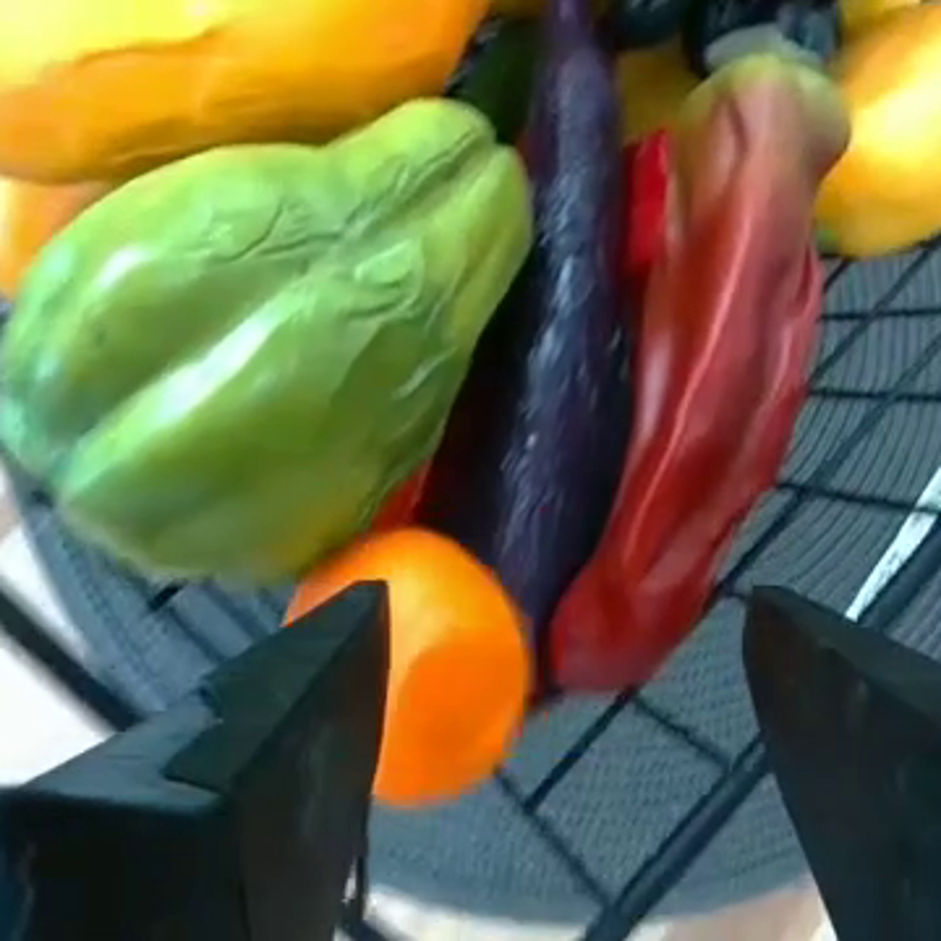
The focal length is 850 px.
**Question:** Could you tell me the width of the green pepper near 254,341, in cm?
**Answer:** ~5.9 centimetres

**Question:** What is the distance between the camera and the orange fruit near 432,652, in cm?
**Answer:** ~12.9 centimetres

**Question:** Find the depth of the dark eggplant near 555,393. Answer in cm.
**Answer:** ~16.5 centimetres

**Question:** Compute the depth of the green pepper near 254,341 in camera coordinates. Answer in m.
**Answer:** ~0.113 metres

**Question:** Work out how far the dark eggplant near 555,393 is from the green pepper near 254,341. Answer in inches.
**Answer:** ~2.7 inches

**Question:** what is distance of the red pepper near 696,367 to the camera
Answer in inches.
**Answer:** ~5.7 inches

